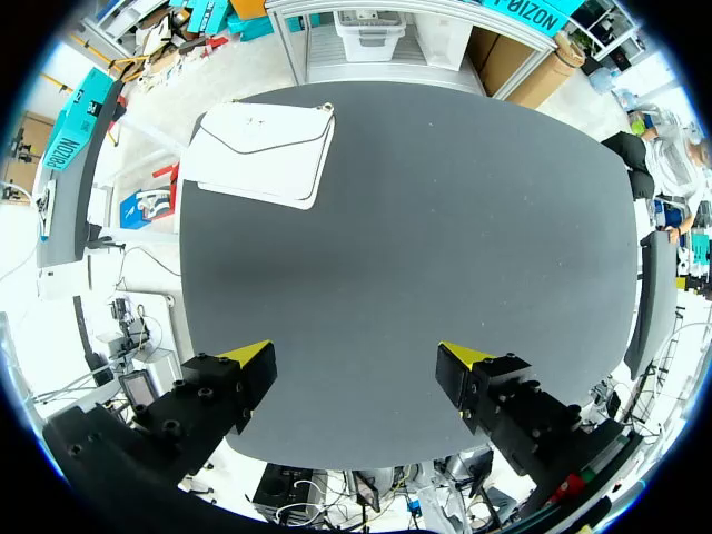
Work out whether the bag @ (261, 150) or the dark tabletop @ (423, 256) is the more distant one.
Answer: The dark tabletop.
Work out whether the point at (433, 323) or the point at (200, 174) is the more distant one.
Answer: The point at (433, 323).
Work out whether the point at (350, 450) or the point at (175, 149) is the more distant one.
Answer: The point at (175, 149).
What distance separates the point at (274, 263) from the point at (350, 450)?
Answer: 35.3cm.
